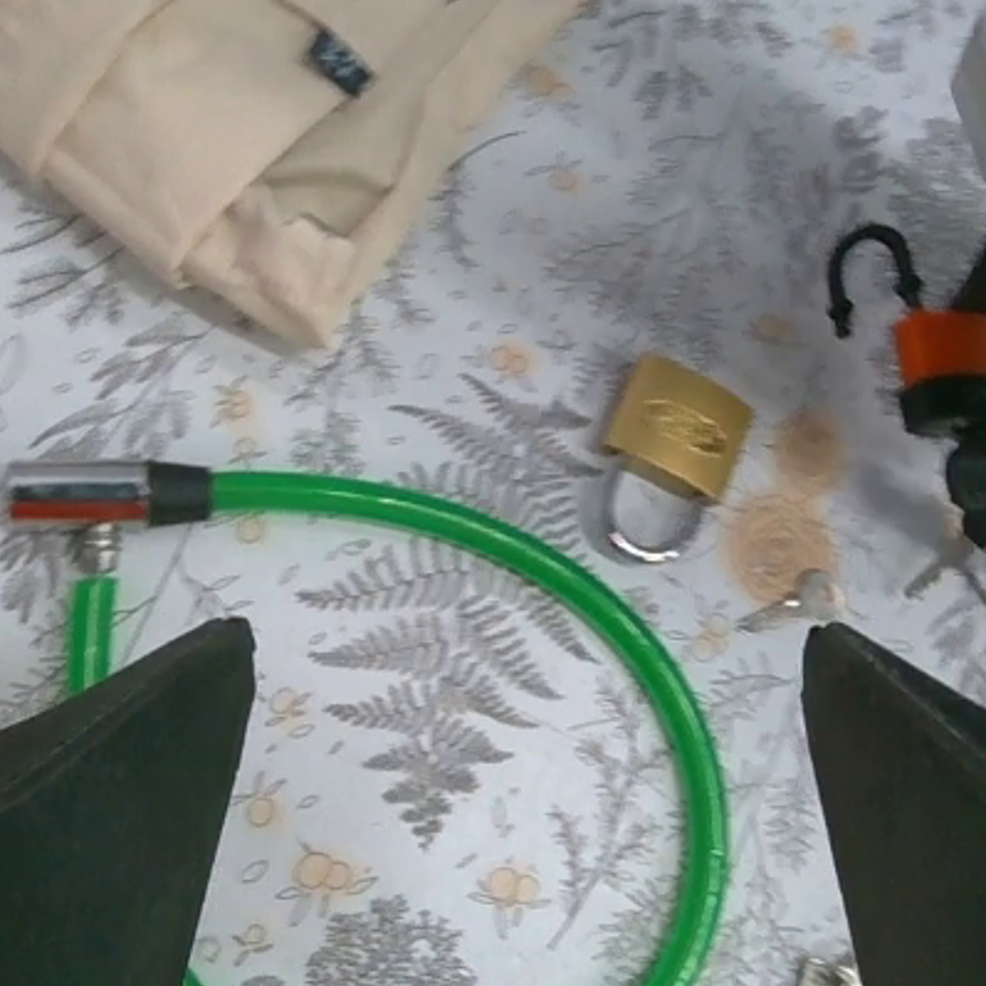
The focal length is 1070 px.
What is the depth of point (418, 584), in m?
0.354
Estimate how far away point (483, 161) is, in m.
0.397
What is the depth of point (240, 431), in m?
0.349
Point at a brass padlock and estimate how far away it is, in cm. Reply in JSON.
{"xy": [680, 418], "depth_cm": 37.6}
